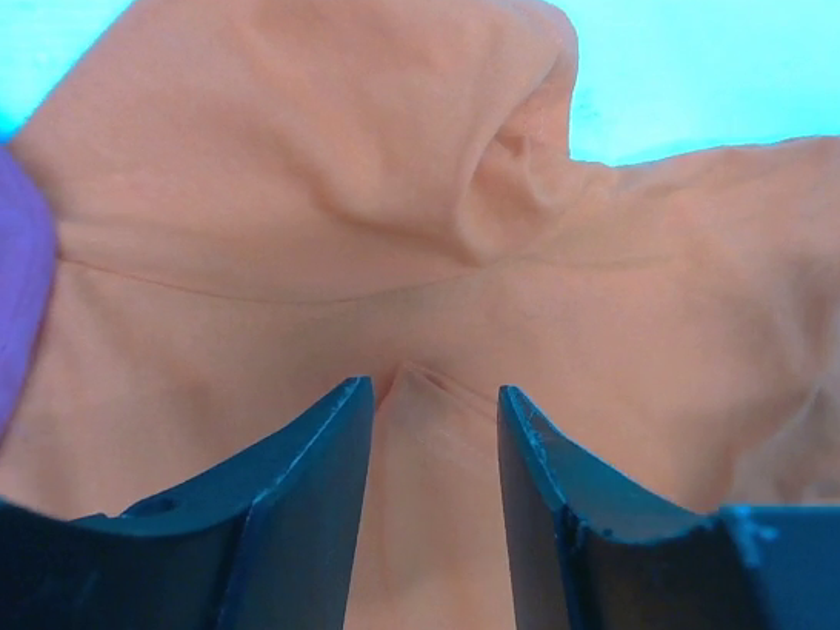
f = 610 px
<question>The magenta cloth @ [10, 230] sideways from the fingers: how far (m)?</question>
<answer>left by 0.102 metres</answer>
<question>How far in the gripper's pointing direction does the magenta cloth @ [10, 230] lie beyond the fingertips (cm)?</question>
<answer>2.7 centimetres</answer>
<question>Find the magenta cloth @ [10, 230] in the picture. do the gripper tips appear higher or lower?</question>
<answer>lower</answer>
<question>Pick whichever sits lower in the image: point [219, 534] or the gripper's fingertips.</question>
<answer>point [219, 534]</answer>
